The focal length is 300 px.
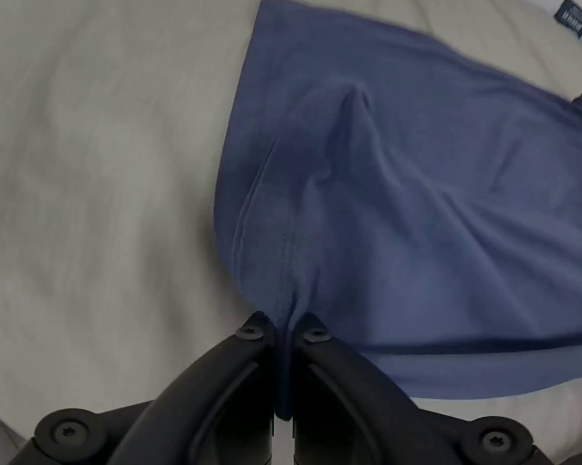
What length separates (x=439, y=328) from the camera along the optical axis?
0.159 m

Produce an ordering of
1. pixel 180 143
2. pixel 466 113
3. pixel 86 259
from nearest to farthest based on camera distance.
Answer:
pixel 86 259
pixel 180 143
pixel 466 113

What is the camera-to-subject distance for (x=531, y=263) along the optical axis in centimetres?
17.8

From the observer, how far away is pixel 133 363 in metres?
0.123

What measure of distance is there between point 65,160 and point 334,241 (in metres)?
0.166

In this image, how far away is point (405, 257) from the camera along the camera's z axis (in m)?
0.162

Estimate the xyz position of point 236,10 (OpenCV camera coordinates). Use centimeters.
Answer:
(-5.0, -19.6, 21.3)

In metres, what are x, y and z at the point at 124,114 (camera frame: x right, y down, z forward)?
(-0.107, -0.072, 0.161)

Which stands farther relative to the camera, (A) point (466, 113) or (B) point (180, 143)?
(A) point (466, 113)

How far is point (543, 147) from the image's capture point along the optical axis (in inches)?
8.97

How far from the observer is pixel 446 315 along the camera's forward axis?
162 millimetres

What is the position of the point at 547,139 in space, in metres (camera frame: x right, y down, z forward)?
(0.279, -0.087, 0.234)

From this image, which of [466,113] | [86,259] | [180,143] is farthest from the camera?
[466,113]

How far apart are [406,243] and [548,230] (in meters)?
0.147

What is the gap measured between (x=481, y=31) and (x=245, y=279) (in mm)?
446

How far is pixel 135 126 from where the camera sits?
0.527 ft

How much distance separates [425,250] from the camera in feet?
0.544

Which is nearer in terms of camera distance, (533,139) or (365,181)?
(365,181)

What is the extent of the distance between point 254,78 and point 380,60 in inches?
4.45

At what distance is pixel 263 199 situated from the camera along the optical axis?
0.510ft

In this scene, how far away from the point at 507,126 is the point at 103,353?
13.81 inches

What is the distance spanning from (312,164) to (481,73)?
9.45 inches

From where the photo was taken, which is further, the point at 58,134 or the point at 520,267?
the point at 520,267
